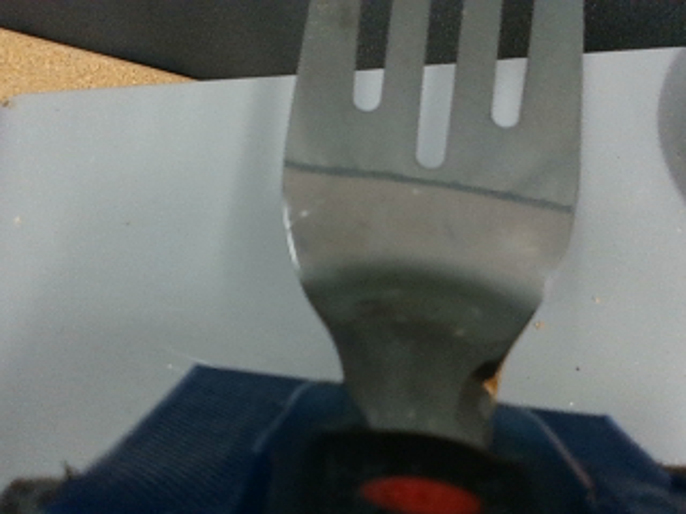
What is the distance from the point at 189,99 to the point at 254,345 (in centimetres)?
7.2

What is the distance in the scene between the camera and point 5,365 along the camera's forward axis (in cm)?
15.0

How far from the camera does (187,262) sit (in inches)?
6.27

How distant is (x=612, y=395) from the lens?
0.148 meters

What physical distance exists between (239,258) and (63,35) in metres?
0.383

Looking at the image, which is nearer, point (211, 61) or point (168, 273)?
point (168, 273)

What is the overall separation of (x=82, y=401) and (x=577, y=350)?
4.43 inches

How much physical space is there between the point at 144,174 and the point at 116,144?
0.012 meters

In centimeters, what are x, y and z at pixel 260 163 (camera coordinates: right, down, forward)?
(-2.4, -2.4, 17.0)

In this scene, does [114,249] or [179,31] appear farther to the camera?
[179,31]

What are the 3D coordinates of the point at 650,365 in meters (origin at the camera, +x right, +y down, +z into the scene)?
(0.068, 0.025, 0.151)

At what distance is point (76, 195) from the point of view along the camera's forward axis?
166 mm

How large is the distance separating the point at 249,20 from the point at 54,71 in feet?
0.558

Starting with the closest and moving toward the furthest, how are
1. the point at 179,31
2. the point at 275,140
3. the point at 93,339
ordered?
1. the point at 93,339
2. the point at 275,140
3. the point at 179,31

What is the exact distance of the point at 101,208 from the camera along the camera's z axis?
0.540 feet

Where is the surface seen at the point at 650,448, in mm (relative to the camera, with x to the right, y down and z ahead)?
(64, 42, 143)

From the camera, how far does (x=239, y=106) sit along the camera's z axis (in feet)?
0.582

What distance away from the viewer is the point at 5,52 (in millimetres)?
481

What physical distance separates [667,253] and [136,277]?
0.129 meters

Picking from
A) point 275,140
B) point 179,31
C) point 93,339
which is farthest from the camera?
point 179,31

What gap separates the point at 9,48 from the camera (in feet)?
1.580

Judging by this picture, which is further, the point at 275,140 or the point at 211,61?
the point at 211,61

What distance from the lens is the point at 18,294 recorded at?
15.6cm
